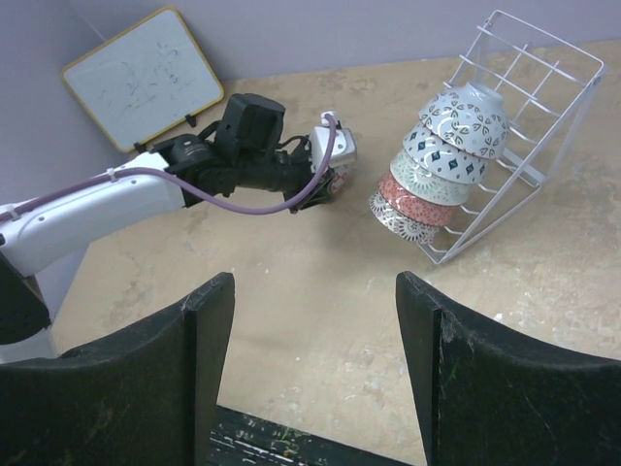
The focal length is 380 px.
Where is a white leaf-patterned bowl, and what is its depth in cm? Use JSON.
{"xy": [467, 116], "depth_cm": 42.4}
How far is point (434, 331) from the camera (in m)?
0.103
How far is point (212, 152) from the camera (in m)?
0.455
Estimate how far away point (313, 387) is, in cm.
56.5
